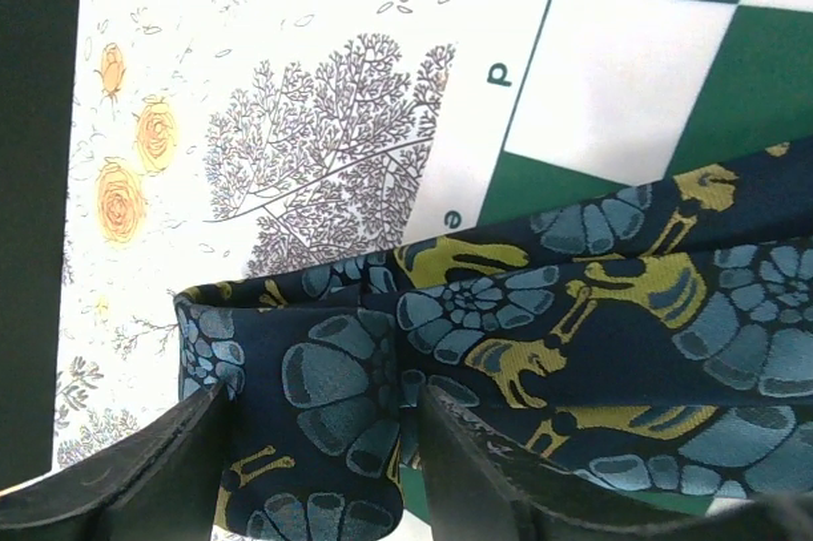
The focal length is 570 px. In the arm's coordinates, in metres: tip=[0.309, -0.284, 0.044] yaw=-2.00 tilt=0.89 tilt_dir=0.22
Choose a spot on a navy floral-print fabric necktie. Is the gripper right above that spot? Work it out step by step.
Navy floral-print fabric necktie: pixel (647, 324)
Going straight down, the gripper lands at: (323, 397)
Error right in the picture ~ 0.070 m
Error up in the picture ~ 0.024 m
Picture right, in the arm's axes = (cos(yaw), sin(yaw)) = (cos(-2.00), sin(-2.00)) = (-0.416, -0.909)
Picture up, in the arm's axes = (-sin(yaw), cos(yaw)) = (0.909, -0.416)
Move = error right * picture right + error up * picture up = 0.070 * (-0.416, -0.909) + 0.024 * (0.909, -0.416) = (-0.007, -0.074) m
Target = tip + move = (0.309, -0.284) + (-0.007, -0.074) = (0.302, -0.358) m
Length of the move = sqrt((-0.007)**2 + (-0.074)**2) = 0.074 m
Lined up (within 0.02 m)? 0.074 >= 0.02, so no
